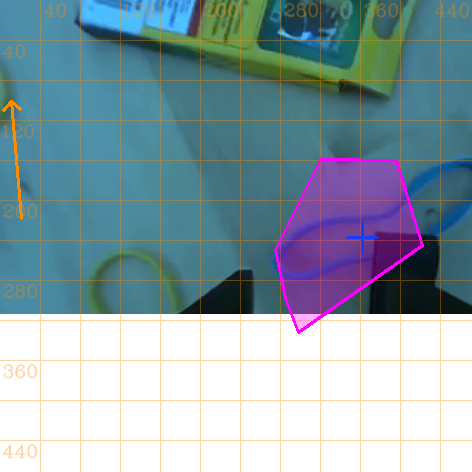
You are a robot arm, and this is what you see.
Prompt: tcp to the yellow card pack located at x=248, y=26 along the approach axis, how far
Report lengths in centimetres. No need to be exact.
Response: 6 cm

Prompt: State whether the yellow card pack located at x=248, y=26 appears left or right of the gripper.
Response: left

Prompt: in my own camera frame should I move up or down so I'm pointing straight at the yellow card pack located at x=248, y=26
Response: up

